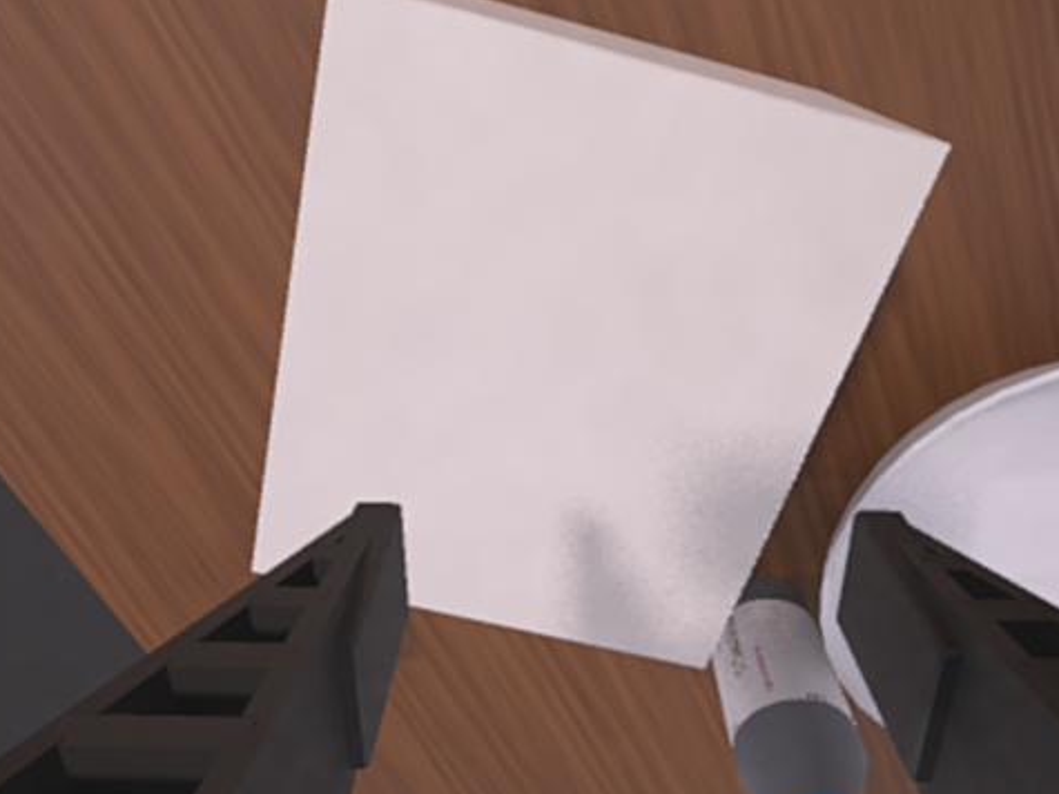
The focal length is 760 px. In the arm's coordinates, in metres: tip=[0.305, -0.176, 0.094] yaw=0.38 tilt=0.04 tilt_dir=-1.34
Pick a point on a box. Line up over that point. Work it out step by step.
Box: at (569, 308)
Going straight down, the gripper lands at: (599, 319)
Offset right in the picture ≈ -0.007 m
Offset up in the picture ≈ 0.003 m
Picture right, in the arm's axes = (cos(yaw), sin(yaw)) = (cos(0.38), sin(0.38)) = (0.929, 0.371)
Picture up, in the arm's axes = (-sin(yaw), cos(yaw)) = (-0.371, 0.929)
Move = offset right · picture right + offset up · picture up = -0.007 · (0.929, 0.371) + 0.003 · (-0.371, 0.929) = (-0.008, 0.000) m
Goal = tip + move = (0.305, -0.176) + (-0.008, 0.000) = (0.297, -0.176) m
Length of the move = √((-0.008)² + 0.000²) = 0.008 m
Lined up before the move (within 0.02 m)? 0.008 < 0.02, so yes
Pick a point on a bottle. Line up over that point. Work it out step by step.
Bottle: at (790, 721)
Going straight down, the gripper lands at: (599, 319)
Offset right in the picture ≈ 0.075 m
Offset up in the picture ≈ -0.167 m
Picture right, in the arm's axes = (cos(yaw), sin(yaw)) = (cos(0.38), sin(0.38)) = (0.929, 0.371)
Picture up, in the arm's axes = (-sin(yaw), cos(yaw)) = (-0.371, 0.929)
Move = offset right · picture right + offset up · picture up = 0.075 · (0.929, 0.371) + (-0.167) · (-0.371, 0.929) = (0.132, -0.127) m
Goal = tip + move = (0.305, -0.176) + (0.132, -0.127) = (0.437, -0.303) m
Length of the move = √(0.132² + (-0.127)²) = 0.183 m
Lined up before the move (within 0.02 m)? 0.183 ≥ 0.02, so no
